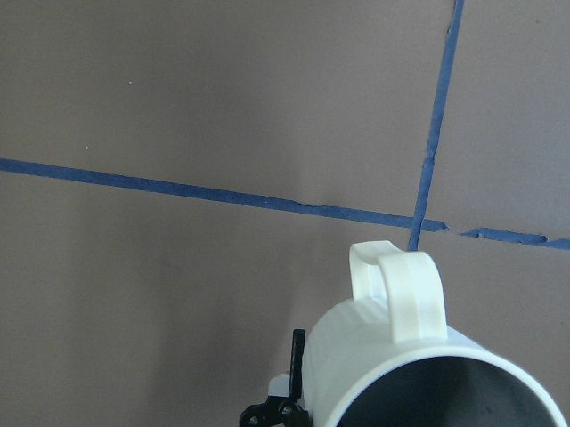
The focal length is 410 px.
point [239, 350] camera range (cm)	36
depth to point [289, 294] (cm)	36
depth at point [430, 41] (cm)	34
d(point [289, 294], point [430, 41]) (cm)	24
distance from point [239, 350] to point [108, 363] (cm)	11
